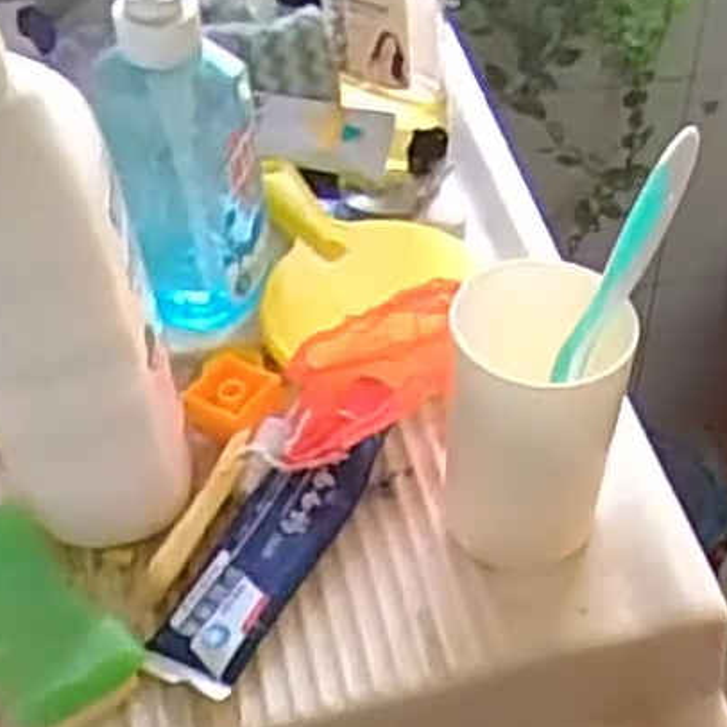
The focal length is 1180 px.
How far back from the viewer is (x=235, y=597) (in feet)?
1.609

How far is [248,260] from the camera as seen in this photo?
24.04 inches

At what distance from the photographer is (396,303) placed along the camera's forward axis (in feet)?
1.905

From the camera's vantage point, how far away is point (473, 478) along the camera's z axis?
0.473m

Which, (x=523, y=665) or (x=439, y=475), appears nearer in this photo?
(x=523, y=665)

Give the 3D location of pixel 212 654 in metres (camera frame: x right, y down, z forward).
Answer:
(-0.061, 0.117, 0.472)

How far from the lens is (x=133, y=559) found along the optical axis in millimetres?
515

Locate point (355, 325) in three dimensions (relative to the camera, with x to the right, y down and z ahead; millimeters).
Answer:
(-3, -17, 579)

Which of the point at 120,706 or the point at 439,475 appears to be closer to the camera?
the point at 120,706

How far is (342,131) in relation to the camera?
0.701m

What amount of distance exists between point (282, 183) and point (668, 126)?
90.1 centimetres

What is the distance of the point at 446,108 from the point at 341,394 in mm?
263

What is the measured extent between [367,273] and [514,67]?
0.714 meters

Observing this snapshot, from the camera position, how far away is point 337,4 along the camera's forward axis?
708 mm

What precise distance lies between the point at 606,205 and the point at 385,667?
1.105 metres

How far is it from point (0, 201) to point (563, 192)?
42.02 inches

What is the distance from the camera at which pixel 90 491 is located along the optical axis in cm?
48.1

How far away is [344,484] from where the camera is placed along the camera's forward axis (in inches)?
20.91

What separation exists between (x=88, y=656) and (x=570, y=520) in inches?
7.90

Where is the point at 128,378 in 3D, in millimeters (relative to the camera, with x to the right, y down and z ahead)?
(-90, 8, 478)
